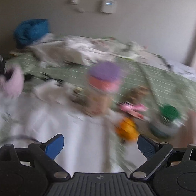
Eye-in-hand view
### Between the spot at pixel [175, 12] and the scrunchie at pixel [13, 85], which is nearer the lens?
The scrunchie at pixel [13, 85]

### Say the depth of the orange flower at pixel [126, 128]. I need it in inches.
12.3 in

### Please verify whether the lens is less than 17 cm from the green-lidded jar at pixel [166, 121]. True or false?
False

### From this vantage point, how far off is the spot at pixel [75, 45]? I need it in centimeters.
58.1 cm

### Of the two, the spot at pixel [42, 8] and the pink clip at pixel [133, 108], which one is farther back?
The spot at pixel [42, 8]

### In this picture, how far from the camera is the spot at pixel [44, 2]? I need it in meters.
1.239 m

